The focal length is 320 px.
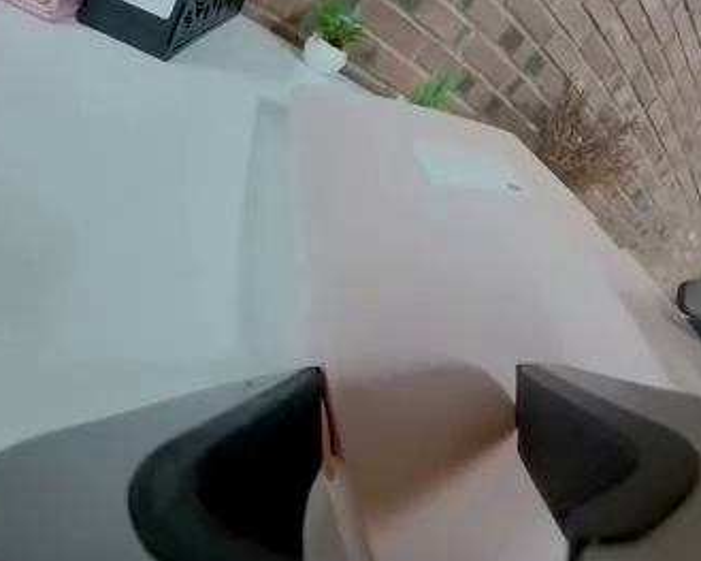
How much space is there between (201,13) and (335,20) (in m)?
0.20

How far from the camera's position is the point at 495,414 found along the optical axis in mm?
98

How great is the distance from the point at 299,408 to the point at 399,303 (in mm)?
49

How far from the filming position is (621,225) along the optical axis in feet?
2.71

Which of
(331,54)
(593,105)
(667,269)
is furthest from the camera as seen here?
(667,269)

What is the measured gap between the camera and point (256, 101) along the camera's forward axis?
0.823 ft

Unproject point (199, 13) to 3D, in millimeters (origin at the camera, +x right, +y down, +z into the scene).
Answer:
(-143, -216, 212)

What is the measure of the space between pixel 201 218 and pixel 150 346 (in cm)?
6.8

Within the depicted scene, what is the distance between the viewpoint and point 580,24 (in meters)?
0.37

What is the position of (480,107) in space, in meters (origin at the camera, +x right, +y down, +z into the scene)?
(0.241, -0.325, 0.514)

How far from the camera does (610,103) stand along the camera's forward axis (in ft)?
1.62

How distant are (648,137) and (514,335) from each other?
0.92 meters

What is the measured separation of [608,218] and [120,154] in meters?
1.14

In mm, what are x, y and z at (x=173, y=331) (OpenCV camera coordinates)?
(-65, 20, 118)

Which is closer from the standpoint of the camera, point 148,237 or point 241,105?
point 148,237

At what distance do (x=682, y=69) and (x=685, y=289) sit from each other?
819 millimetres

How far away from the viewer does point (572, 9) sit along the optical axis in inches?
13.77

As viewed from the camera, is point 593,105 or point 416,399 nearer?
point 416,399

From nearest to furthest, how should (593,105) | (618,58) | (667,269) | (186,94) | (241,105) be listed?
(186,94) → (241,105) → (618,58) → (593,105) → (667,269)

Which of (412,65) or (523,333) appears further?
(412,65)

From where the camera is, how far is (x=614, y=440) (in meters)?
0.05

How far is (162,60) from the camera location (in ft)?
0.67

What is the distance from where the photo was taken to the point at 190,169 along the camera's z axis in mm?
166
